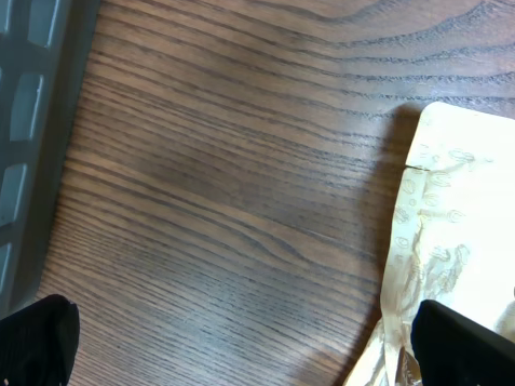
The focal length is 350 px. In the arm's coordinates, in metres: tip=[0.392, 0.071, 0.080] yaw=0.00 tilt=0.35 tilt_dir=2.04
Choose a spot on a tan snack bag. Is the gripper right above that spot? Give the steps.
Tan snack bag: pixel (487, 254)
Going straight down, the gripper lands at: (266, 235)
Offset right in the image ≈ 0.081 m
Offset up in the image ≈ 0.009 m, ignoring height (the point only appears below the landing spot because of the viewpoint)
Image right, in the arm's axes = (cos(yaw), sin(yaw)) = (cos(0.00), sin(0.00)) = (1.000, 0.000)
Image up, in the arm's axes = (-sin(yaw), cos(yaw)) = (0.000, 1.000)
Move = offset right * image right + offset up * image up = 0.081 * (1.000, 0.000) + 0.009 * (0.000, 1.000) = (0.081, 0.009) m
Goal = tip + move = (0.392, 0.071) + (0.081, 0.009) = (0.473, 0.080) m
Distance to move = sqrt(0.081^2 + 0.009^2) = 0.081 m
Lined up (within 0.02 m)? 0.081 >= 0.02, so no
